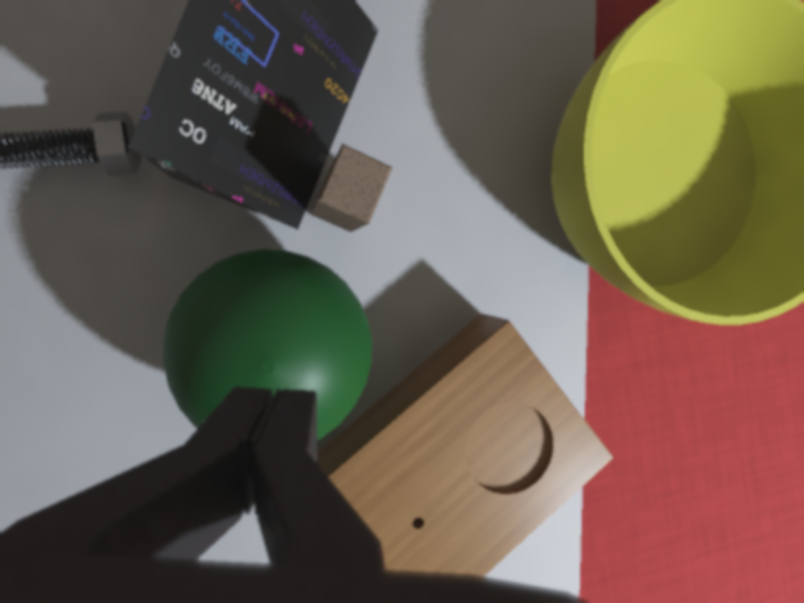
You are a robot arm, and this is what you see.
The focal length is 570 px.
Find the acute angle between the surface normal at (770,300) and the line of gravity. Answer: 84°.
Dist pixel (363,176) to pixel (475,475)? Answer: 12 cm.
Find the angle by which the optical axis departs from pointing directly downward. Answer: 12°.
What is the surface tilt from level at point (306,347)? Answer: 22°.
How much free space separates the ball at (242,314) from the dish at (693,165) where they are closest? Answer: 8 cm.
